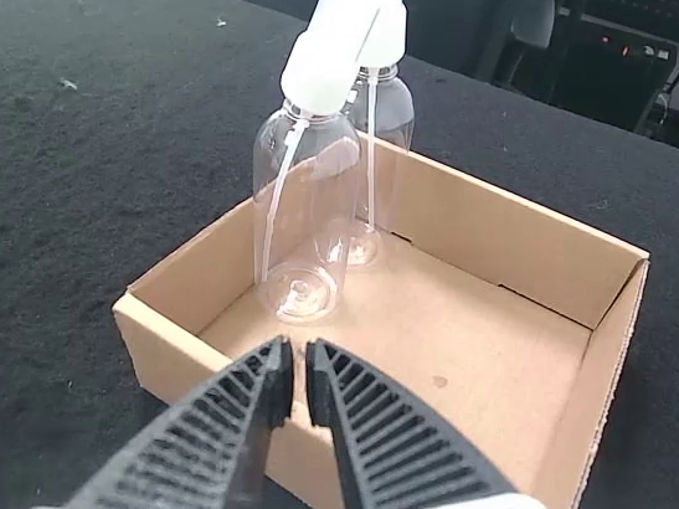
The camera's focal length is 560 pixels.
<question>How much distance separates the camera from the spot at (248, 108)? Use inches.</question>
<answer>about 15.2 inches</answer>
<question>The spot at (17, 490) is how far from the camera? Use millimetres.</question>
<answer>about 196 millimetres</answer>
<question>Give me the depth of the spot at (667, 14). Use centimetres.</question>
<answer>about 146.3 centimetres</answer>
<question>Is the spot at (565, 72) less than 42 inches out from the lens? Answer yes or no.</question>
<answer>no</answer>
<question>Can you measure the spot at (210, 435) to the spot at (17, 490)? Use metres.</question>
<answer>about 0.142 metres</answer>
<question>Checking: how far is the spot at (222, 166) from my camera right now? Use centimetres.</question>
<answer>about 33.4 centimetres</answer>
